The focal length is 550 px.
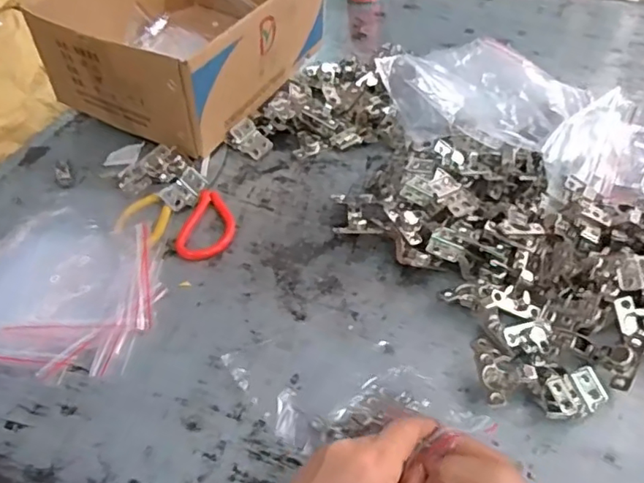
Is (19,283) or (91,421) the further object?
(19,283)

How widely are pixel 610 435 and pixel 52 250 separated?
554mm

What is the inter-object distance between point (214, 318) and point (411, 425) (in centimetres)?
23.9

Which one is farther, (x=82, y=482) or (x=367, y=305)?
(x=367, y=305)

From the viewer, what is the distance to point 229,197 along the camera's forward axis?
26.08 inches

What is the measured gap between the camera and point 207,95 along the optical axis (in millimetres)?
656

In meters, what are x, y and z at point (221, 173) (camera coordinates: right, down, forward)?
(-0.128, -0.084, 0.697)

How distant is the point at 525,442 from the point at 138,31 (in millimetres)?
793

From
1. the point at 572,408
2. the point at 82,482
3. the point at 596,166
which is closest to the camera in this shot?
the point at 82,482

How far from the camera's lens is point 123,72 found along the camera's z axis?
2.172 feet

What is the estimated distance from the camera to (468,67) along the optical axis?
0.77 meters

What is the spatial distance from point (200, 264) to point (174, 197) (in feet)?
0.35

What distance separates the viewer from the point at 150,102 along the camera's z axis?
0.67 metres

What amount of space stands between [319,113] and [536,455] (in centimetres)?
48.8

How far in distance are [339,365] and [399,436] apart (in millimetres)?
151

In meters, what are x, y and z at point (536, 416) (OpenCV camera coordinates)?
(0.172, 0.142, 0.446)

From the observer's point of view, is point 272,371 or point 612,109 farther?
point 612,109

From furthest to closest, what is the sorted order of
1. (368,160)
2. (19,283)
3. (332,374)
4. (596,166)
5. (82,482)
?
(368,160)
(596,166)
(19,283)
(332,374)
(82,482)

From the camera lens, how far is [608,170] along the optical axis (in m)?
0.64

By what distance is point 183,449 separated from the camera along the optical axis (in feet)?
1.36

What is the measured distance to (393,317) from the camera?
1.724 ft

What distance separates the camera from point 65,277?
1.776 feet

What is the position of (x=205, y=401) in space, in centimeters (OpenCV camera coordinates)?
(-9.9, 13.6, 45.0)
